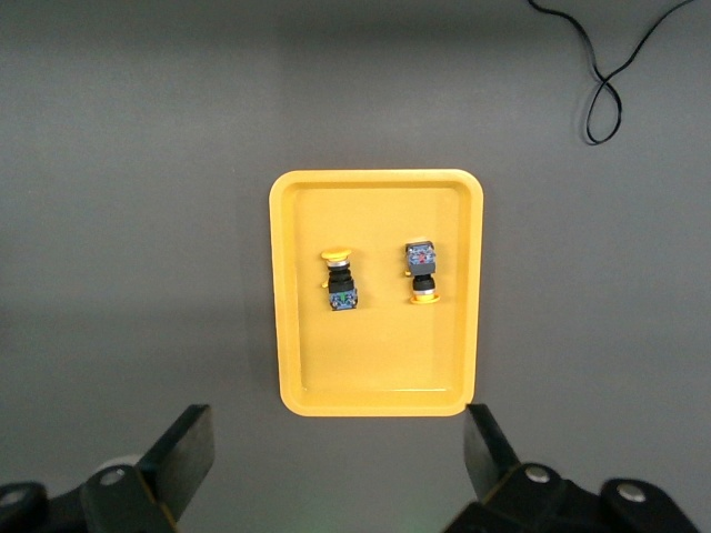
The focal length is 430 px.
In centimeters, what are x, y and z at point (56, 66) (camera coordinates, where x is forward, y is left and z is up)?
(53.9, 38.3, 25.6)

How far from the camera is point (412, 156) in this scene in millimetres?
551

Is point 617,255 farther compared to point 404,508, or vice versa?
point 404,508

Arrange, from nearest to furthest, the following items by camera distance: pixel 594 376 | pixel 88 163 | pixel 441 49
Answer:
pixel 441 49 < pixel 88 163 < pixel 594 376

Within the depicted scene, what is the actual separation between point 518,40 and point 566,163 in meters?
0.163

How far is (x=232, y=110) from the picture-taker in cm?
54.5

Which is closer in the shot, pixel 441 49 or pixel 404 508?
pixel 441 49

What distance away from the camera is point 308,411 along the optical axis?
604 millimetres

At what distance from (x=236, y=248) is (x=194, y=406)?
1.488 ft

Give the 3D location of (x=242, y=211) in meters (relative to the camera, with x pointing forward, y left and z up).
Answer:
(0.572, 0.154, 0.075)

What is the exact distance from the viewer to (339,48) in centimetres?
52.7

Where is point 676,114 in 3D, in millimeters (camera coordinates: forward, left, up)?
(533, -397, 192)

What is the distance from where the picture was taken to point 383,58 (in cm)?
52.8

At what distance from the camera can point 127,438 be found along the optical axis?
64.8cm

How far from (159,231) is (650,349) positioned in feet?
2.293

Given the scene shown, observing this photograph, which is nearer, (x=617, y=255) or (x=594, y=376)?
(x=617, y=255)

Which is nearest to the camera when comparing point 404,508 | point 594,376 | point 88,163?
point 88,163

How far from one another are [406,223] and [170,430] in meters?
0.467

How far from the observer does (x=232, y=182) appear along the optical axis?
56.4 cm

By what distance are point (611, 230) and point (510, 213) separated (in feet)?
0.449

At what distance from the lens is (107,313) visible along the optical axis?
0.607m

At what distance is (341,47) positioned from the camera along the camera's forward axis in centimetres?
52.7

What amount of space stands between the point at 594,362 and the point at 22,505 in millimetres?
657
